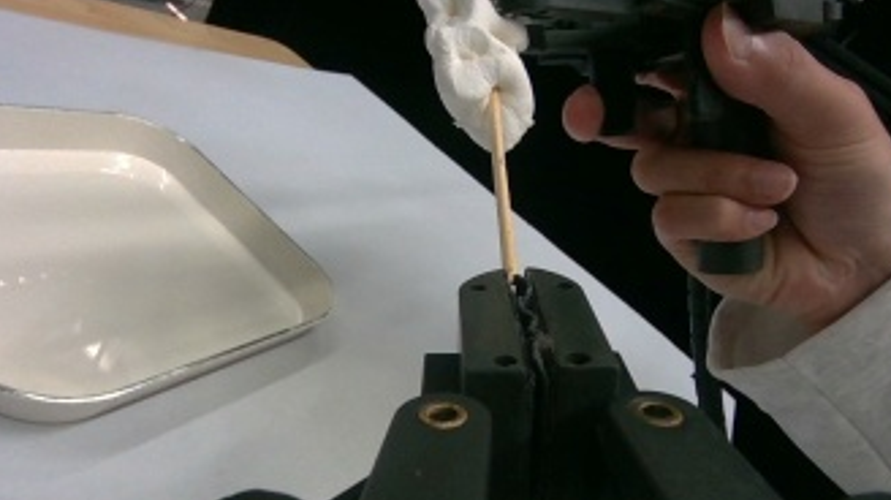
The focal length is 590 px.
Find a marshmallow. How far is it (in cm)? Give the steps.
Pixel: (476, 39)
Edge pixels: (432, 68), (518, 52)
Apparent size = √((518 − 432)² + (68 − 52)²) = 87 px
Physical size ≈ 2.2 cm
Depth = focal length × physical size ÷ apparent size = 590 × 2.2 ÷ 87 = 14.9 cm
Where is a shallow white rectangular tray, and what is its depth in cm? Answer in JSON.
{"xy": [93, 273], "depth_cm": 22.7}
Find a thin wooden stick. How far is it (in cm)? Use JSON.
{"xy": [495, 104], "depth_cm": 14.1}
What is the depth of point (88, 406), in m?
0.172
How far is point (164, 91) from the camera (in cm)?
37.2
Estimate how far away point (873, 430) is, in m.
0.242
